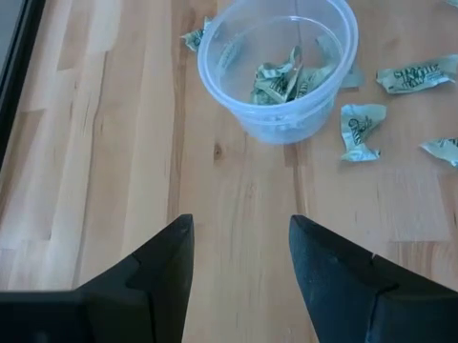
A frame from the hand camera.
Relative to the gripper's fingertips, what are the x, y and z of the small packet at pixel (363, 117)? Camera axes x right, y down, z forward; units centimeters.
(11.1, -6.6, 14.1)
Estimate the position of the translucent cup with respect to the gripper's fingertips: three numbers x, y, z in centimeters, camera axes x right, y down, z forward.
(2.1, -13.3, 14.1)
